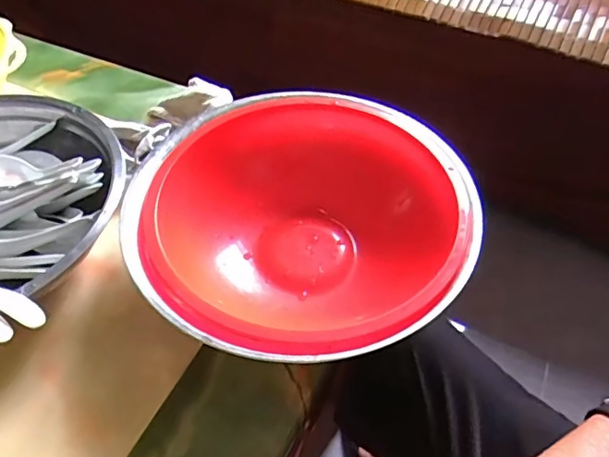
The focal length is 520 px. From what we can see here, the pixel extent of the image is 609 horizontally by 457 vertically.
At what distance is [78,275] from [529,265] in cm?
87.8

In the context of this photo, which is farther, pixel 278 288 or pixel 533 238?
pixel 533 238

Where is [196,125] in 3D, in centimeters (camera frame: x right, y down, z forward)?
(-10.1, -9.6, 48.5)

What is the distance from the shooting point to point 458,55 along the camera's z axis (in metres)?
0.882

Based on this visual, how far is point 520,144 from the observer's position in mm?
951

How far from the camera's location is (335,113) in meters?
0.488

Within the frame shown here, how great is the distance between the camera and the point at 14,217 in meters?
0.443

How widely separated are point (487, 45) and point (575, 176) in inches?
11.51

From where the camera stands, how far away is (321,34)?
35.58 inches

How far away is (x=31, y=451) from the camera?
1.191 feet

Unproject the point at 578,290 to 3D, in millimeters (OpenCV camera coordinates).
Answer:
(541, 121, 1035)

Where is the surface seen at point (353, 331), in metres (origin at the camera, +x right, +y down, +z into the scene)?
(0.032, 0.067, 0.342)

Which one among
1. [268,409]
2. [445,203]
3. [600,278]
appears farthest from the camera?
[600,278]

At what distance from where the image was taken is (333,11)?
88.8 cm

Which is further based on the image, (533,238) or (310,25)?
(533,238)

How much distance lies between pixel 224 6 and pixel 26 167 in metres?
0.637

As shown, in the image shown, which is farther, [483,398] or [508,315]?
[508,315]

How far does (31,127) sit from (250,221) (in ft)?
0.811

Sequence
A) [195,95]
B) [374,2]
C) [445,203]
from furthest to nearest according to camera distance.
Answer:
[374,2], [195,95], [445,203]

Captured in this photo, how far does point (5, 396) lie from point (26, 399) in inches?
0.66

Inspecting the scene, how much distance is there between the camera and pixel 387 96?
39.89 inches

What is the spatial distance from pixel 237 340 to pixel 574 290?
0.904 m

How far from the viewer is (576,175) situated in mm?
943
